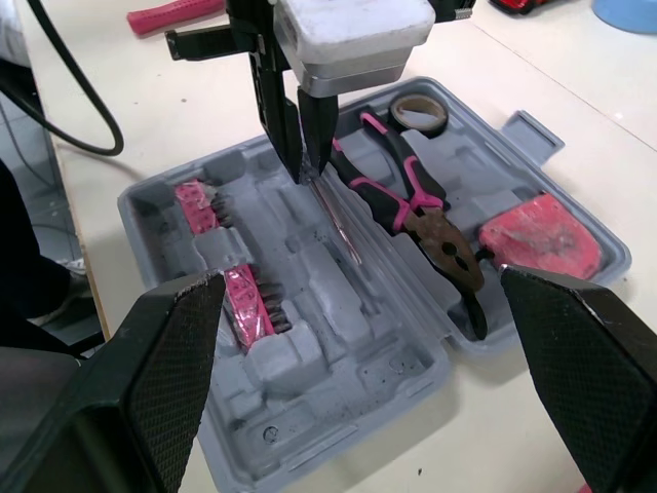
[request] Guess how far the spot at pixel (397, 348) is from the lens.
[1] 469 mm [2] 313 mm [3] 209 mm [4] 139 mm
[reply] [3]
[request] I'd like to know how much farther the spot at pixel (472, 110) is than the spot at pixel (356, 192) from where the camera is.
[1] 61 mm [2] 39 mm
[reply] [1]
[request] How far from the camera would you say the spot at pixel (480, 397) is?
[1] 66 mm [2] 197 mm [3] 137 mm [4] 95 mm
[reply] [2]
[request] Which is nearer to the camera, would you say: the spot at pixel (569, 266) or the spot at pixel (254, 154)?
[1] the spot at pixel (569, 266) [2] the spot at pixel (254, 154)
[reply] [1]
